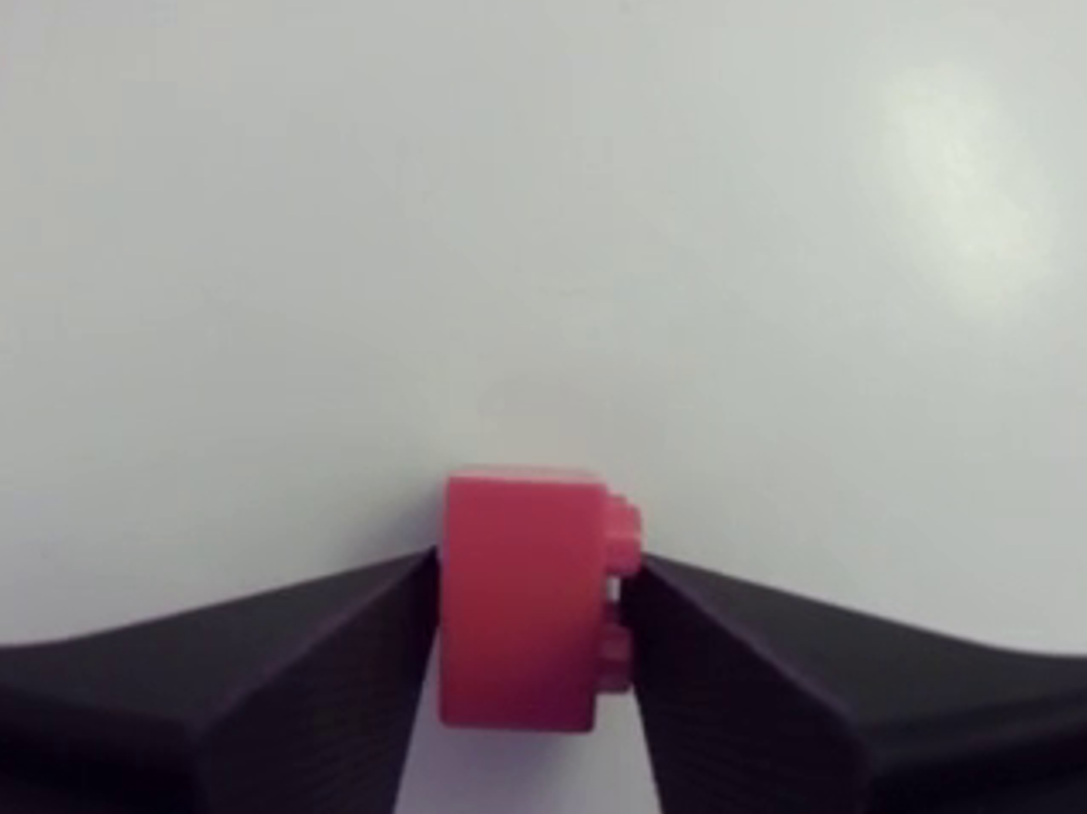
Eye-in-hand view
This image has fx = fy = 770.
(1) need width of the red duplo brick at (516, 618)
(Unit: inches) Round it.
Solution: 1 inch.
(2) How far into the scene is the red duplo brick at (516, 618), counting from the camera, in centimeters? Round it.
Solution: 9 centimeters.
